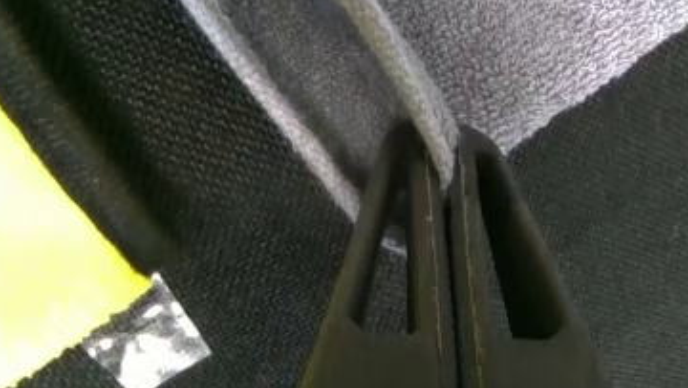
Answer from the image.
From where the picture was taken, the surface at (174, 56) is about 106 millimetres away.
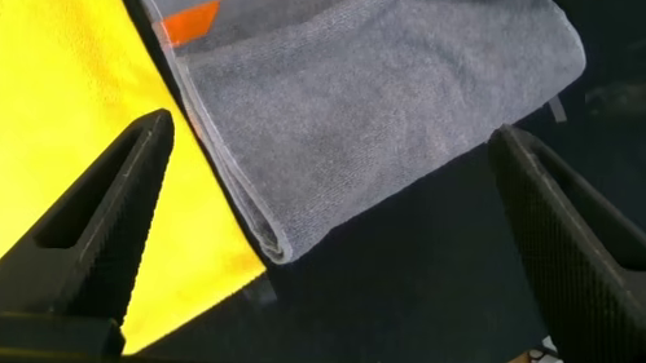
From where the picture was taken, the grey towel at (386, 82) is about 314 millimetres away.
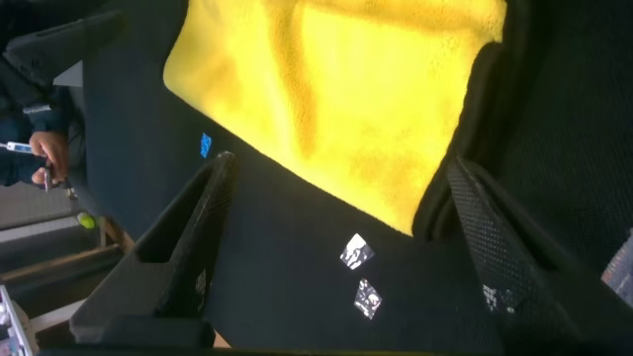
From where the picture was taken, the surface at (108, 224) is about 2308 millimetres away.
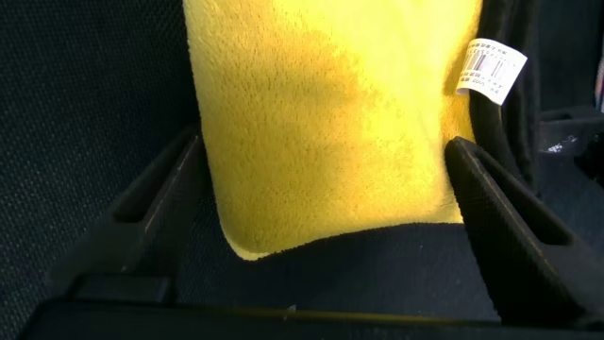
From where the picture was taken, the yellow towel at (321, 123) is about 100 millimetres away.
